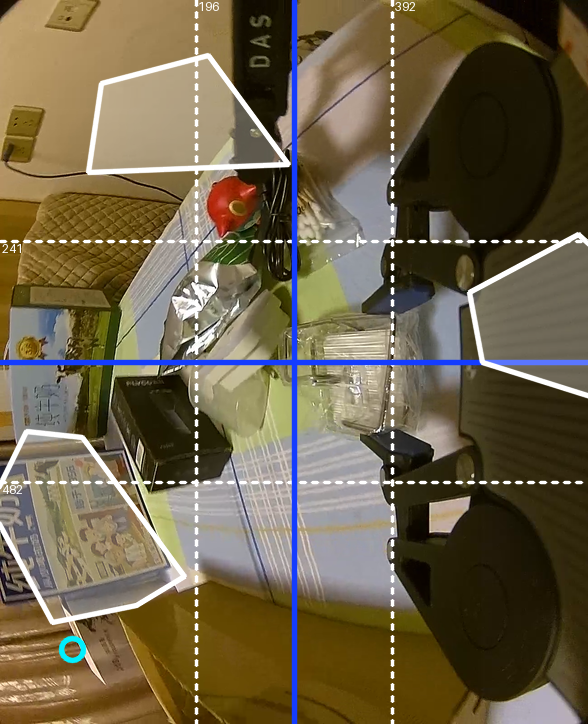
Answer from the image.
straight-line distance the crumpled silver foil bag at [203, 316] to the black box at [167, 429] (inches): 4
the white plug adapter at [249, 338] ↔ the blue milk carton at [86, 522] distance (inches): 17
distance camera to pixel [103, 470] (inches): 19
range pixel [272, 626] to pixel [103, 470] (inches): 15
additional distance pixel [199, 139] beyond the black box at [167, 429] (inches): 17
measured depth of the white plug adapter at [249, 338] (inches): 8
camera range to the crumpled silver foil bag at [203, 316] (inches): 11
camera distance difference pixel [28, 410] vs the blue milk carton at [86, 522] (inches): 3
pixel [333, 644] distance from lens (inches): 7
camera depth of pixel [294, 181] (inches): 8
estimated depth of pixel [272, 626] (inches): 9
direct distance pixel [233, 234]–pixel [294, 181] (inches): 3
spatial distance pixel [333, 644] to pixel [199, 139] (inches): 40
